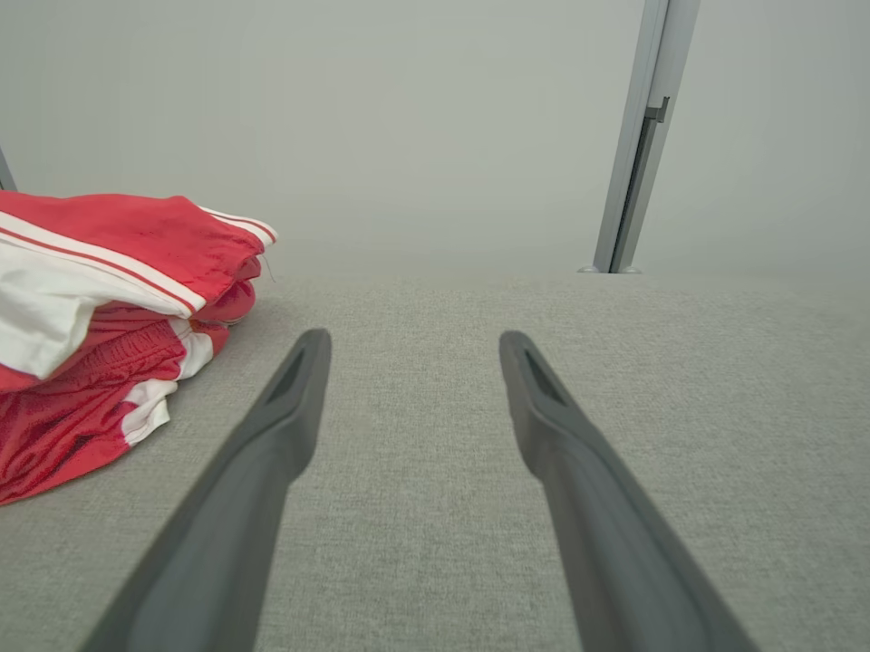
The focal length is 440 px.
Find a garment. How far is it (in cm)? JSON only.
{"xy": [67, 335], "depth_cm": 20.9}
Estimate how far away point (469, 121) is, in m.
0.641
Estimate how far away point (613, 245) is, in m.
0.733
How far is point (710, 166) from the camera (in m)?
0.652
